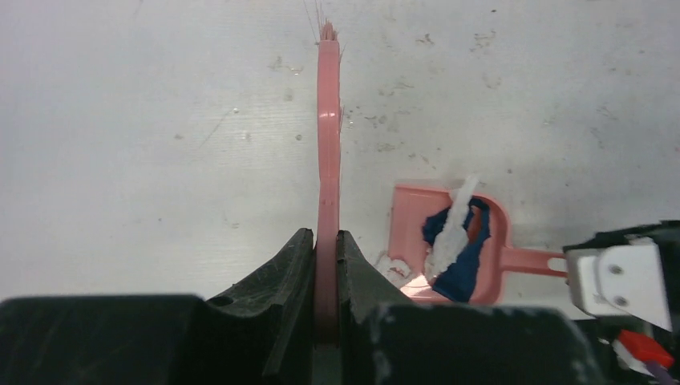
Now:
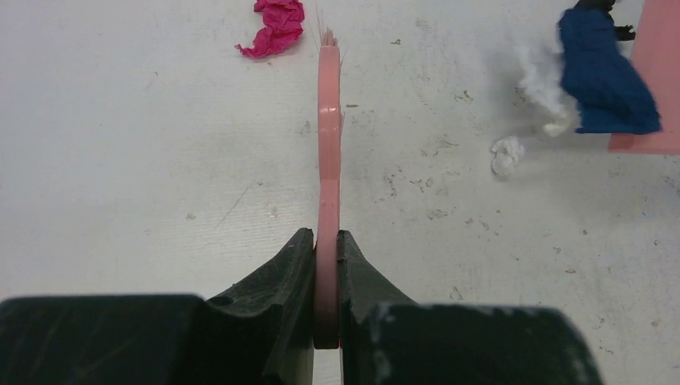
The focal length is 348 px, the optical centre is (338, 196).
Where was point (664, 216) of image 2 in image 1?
[581, 163]
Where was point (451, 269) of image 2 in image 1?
[391, 193]
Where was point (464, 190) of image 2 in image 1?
[412, 128]
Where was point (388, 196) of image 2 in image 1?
[345, 130]
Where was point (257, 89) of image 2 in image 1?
[235, 22]
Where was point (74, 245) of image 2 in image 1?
[86, 154]
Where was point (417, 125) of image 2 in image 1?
[378, 66]
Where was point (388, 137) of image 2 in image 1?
[350, 76]
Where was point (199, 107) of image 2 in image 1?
[182, 37]
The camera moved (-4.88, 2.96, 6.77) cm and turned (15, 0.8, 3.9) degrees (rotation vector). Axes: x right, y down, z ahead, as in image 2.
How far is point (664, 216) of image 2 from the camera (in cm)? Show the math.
In image 1: (581, 163)
Lens distortion: small
With the camera's turn undone = (581, 163) rotated by (-15, -0.8, -3.9) degrees = (575, 238)
Parallax in x = 575 − 664 = -89 px
Pixels from centre = 575 − 338 = 237 px
Depth = (focal length × move right − pixels from centre × move ahead) ÷ parallax = (348 × (-4.88) − 237 × 6.77) ÷ (-89) = (-1698.24 − 1604.49) ÷ (-89) = -3302.73 ÷ (-89) = 37.1 cm
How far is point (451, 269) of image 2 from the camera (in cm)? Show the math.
In image 1: (391, 193)
Lens distortion: small
With the camera's turn undone = (391, 193) rotated by (-15, -0.8, -3.9) degrees = (390, 282)
Parallax in x = 390 − 451 = -61 px
Pixels from centre = 390 − 338 = 52 px
Depth = (focal length × move right − pixels from centre × move ahead) ÷ parallax = (348 × (-4.88) − 52 × 6.77) ÷ (-61) = (-1698.24 − 352.04) ÷ (-61) = -2050.28 ÷ (-61) = 33.6 cm
